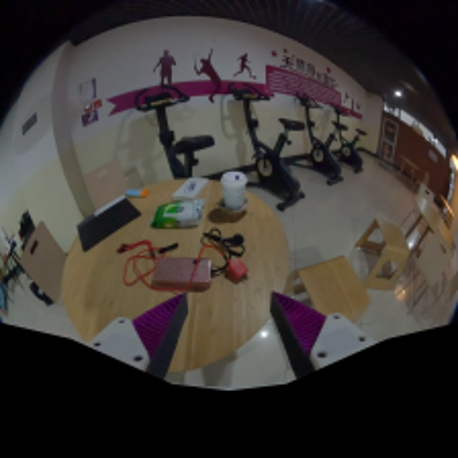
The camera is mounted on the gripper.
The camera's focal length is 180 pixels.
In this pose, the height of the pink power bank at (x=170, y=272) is 3.2 centimetres.
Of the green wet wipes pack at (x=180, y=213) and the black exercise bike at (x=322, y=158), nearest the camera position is the green wet wipes pack.
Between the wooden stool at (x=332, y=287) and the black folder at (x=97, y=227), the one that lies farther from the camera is the wooden stool.
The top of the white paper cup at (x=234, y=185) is 15.6 centimetres above the work surface.
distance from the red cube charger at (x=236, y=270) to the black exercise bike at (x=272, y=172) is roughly 192.9 centimetres
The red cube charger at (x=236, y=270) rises 4.9 centimetres from the work surface.
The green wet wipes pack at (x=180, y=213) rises 4.3 centimetres from the work surface.
